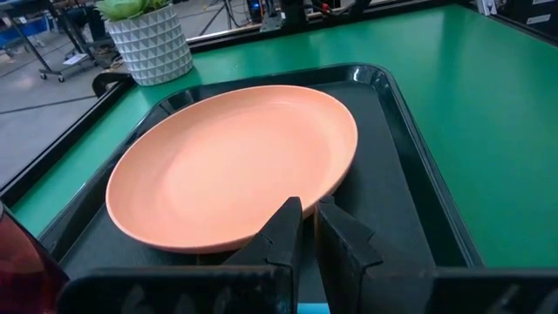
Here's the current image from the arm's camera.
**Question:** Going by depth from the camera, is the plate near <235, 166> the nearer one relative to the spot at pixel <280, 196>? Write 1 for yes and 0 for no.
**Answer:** 0

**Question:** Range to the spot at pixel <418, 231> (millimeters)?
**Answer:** 228 mm

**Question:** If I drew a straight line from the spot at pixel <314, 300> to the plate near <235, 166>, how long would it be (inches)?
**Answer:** 7.0 in

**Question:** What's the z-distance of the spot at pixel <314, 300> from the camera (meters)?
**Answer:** 0.204 m

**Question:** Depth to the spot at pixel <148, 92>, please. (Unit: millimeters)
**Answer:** 619 mm

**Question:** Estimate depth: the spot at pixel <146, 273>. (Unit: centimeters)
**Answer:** 3.5 cm

